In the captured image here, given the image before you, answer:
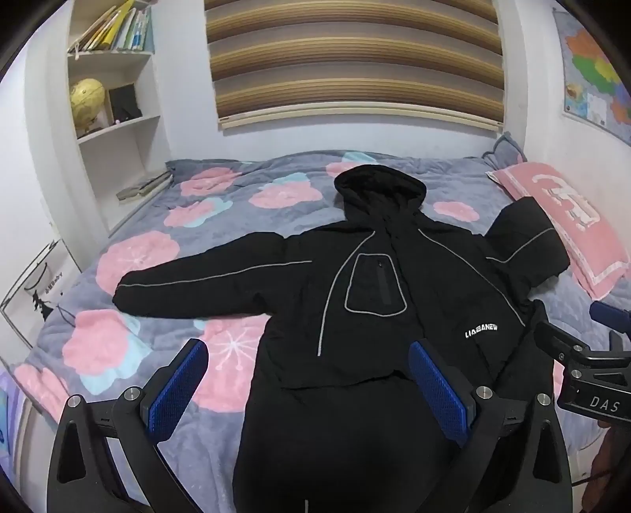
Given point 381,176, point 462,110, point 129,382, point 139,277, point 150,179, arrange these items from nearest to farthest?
1. point 129,382
2. point 139,277
3. point 381,176
4. point 462,110
5. point 150,179

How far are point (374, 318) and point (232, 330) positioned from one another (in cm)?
22.4

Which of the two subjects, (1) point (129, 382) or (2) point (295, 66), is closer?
(1) point (129, 382)

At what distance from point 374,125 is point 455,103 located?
1.336ft

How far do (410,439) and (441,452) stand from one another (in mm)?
44

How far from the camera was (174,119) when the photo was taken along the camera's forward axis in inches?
34.12

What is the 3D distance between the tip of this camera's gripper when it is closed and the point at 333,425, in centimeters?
16.9

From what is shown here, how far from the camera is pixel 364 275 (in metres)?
0.434

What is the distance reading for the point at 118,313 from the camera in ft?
1.303

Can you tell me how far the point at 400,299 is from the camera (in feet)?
1.258

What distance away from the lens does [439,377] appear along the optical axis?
78 mm

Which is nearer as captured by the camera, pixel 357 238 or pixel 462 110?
pixel 357 238

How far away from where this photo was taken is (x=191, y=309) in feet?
1.281

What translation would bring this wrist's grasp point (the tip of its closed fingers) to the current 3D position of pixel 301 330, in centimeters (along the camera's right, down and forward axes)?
(-1.5, 5.5, 21.5)

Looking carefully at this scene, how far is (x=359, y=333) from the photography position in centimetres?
33.4

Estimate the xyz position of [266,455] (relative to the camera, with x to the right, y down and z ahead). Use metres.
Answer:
(-0.048, 0.200, 0.202)

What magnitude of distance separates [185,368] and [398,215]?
1.915 ft

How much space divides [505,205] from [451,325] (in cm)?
65.9

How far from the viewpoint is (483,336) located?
296mm

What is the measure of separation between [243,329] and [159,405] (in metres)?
0.318

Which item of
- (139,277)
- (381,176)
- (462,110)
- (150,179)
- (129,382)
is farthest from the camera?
(150,179)

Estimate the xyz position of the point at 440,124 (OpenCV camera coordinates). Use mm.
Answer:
(584, -651, 850)

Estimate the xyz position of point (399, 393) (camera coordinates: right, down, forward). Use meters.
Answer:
(0.105, 0.150, 0.252)

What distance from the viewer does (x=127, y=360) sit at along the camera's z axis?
315mm

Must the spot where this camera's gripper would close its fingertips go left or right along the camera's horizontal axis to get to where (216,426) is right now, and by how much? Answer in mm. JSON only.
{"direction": "left", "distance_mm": 118}

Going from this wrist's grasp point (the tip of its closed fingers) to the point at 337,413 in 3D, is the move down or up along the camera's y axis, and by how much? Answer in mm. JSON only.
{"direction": "down", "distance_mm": 129}

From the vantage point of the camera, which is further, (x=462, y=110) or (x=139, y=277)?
(x=462, y=110)
